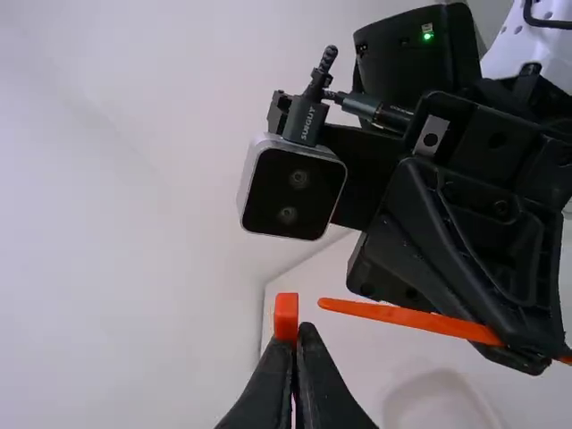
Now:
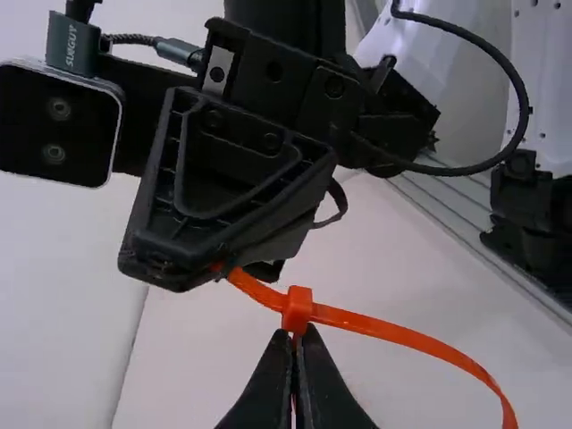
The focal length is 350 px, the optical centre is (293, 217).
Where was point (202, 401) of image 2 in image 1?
hidden
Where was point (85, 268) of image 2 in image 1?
[213, 285]
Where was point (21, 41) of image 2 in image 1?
[149, 101]
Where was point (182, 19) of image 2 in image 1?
[272, 53]
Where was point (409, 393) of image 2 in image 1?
[554, 396]
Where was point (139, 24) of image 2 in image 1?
[236, 66]
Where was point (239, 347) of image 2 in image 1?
[360, 350]
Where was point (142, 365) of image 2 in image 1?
hidden
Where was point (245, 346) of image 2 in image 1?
[366, 349]
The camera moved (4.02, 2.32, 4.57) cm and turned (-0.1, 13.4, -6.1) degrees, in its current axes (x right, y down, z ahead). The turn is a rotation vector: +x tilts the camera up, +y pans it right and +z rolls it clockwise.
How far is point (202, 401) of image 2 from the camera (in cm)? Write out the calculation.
Match in image 1: hidden, so can't triangulate
Depth by eye ≈ 54.2 cm
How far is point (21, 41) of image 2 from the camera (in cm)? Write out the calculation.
Match in image 1: (149, 101)
Lens distortion: small
Corrected for the turn = (149, 101) rotated by (0.1, -13.4, 6.1) degrees = (57, 63)
Parallax in x = 57 − 21 = 36 px
Pixels from centre = 57 − 293 = -236 px
Depth = (focal length × move right − pixels from centre × move ahead) ÷ parallax = (350 × 4.02 − (-236) × 4.57) ÷ 36 = (1407 − (-1078.52)) ÷ 36 = 2485.52 ÷ 36 = 69.0 cm
